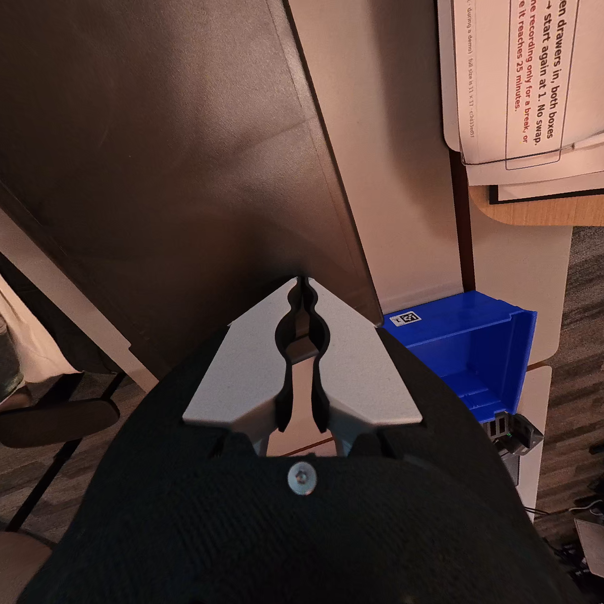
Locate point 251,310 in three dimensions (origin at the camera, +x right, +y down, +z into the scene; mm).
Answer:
(-21, 4, 103)

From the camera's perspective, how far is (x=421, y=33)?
0.271 metres

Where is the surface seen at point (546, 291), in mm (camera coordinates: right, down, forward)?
(430, -19, 446)

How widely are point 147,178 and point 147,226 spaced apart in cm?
2.3

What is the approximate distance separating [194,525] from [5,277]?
0.552 metres

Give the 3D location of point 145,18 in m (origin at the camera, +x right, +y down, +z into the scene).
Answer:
(-0.060, -0.109, 0.097)

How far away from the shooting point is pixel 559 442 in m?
2.061

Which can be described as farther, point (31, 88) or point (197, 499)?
point (31, 88)

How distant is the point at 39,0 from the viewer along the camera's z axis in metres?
0.092

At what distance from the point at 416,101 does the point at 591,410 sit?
2.799 meters

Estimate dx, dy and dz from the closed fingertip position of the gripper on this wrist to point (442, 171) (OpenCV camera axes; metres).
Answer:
(0.187, -0.159, 0.185)

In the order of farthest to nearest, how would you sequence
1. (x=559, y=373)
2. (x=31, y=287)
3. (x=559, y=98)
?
1. (x=559, y=373)
2. (x=31, y=287)
3. (x=559, y=98)

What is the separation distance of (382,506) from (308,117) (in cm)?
14.4

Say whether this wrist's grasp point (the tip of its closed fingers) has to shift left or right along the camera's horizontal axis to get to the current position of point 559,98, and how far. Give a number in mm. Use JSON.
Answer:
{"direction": "right", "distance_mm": 185}

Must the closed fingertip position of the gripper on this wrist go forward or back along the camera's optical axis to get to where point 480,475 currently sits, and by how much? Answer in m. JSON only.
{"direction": "back", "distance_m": 0.099}

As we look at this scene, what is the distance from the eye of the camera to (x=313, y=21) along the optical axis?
258 millimetres

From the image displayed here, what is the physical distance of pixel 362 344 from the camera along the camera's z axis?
87 millimetres

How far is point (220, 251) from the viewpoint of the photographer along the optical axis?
14.2 centimetres

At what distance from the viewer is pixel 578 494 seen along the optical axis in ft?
8.361

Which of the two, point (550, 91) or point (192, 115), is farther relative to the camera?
point (550, 91)

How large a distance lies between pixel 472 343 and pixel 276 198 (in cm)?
49.8

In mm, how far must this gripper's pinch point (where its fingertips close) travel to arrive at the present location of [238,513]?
120

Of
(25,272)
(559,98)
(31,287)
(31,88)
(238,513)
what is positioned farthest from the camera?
(31,287)

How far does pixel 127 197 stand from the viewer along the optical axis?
12.4 cm

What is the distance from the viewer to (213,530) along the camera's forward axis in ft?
0.141

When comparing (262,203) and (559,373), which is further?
(559,373)

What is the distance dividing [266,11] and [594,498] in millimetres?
4390
